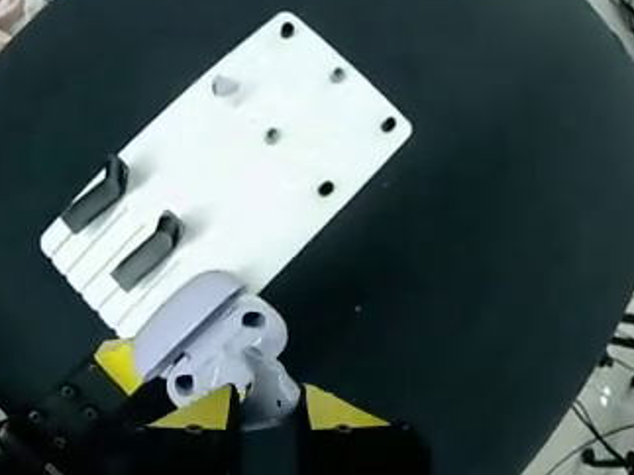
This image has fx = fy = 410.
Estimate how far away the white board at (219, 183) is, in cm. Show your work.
Real size ~ 15.9 cm
Endpoints: (155, 119), (292, 256)
Size in pixels = sqrt((292 - 155)**2 + (256 - 119)**2) = 194 px
Depth = focal length * real size / size in pixels = 410 * 15.9 / 194 = 33.6 cm
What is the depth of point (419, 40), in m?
0.353
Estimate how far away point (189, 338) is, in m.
0.133
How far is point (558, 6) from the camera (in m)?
0.375
